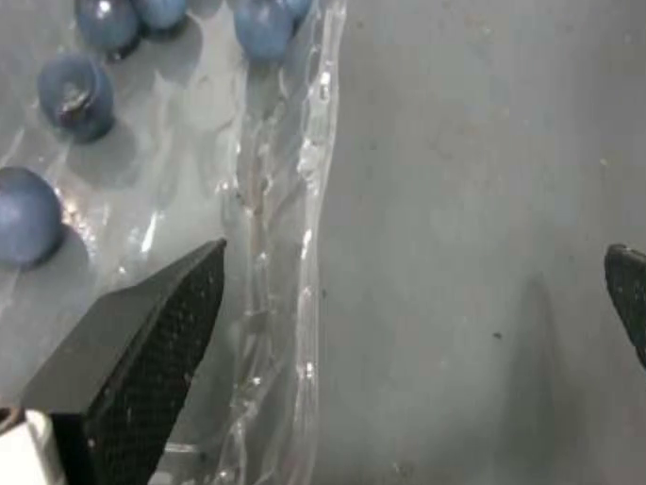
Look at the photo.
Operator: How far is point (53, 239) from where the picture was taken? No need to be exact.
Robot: Around 14 centimetres.
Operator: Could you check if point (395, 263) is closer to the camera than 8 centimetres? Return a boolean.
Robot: False
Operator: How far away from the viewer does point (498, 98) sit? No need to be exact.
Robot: Around 17 centimetres.
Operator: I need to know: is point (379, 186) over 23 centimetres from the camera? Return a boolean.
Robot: False
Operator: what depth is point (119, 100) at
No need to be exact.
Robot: Around 16 centimetres.
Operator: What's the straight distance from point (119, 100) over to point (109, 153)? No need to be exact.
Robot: Around 2 centimetres.
